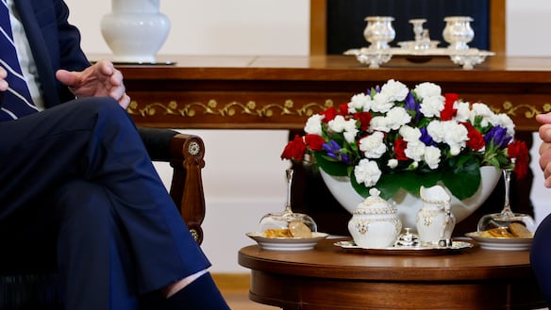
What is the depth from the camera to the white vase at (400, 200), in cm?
297.5
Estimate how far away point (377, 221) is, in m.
2.867
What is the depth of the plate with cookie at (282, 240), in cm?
290.0
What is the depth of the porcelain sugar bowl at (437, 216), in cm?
288.3
